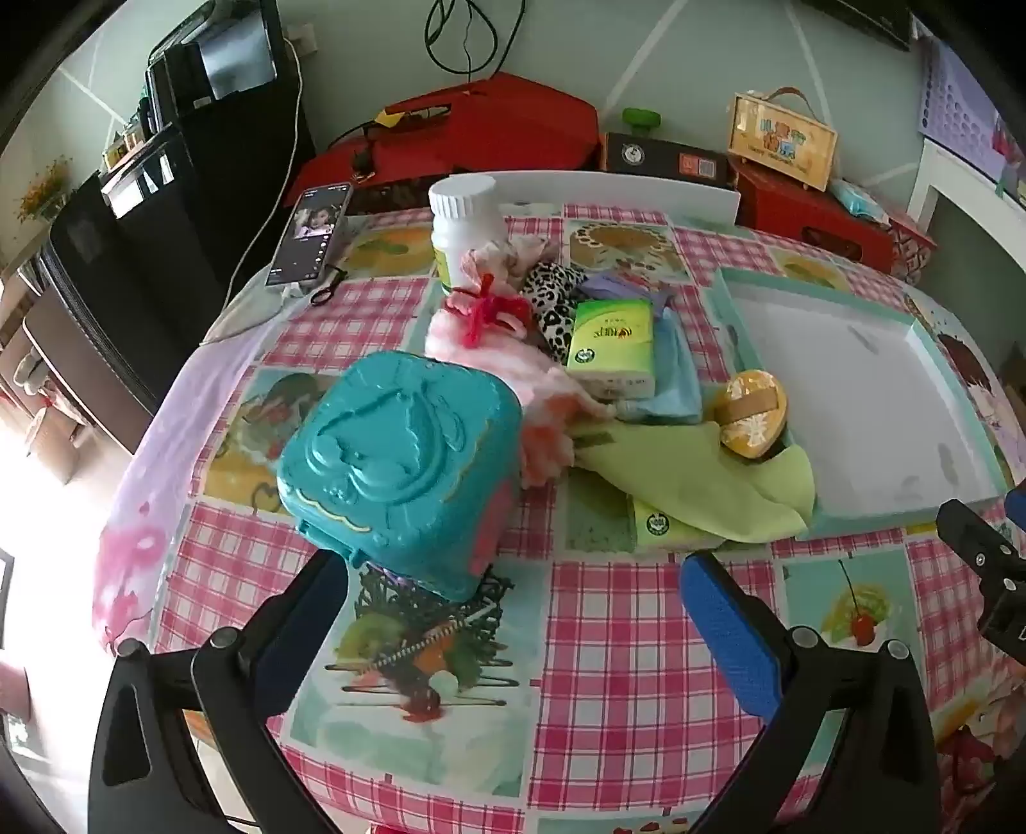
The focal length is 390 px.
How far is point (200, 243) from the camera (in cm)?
45.3
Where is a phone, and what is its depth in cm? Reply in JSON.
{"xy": [319, 215], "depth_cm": 37.1}
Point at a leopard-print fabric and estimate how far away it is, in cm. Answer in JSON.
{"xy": [550, 285], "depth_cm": 24.3}
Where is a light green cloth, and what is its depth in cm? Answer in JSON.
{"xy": [678, 470], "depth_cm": 17.0}
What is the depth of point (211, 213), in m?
0.414
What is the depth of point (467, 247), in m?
0.258
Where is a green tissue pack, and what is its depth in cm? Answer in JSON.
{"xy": [610, 346], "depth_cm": 20.2}
